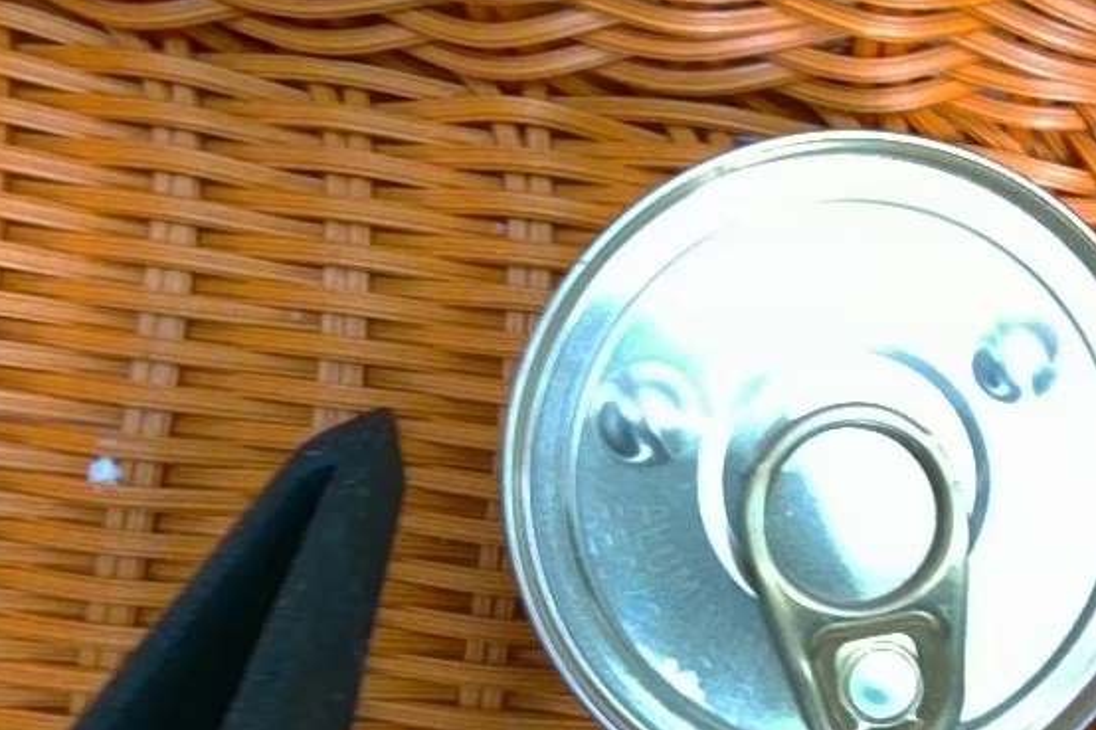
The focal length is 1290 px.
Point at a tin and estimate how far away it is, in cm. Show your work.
Pixel: (845, 479)
Edge pixels: (595, 240), (1094, 717)
Size in the image = √((1094 - 595)² + (717 - 240)²) = 690 px
Actual size ≈ 6.5 cm
Distance = focal length · actual size / size in the image = 1290 · 6.5 / 690 = 12.2 cm
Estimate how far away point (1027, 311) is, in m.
0.121
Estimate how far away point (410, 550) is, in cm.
16.2
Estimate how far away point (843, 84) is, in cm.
15.9
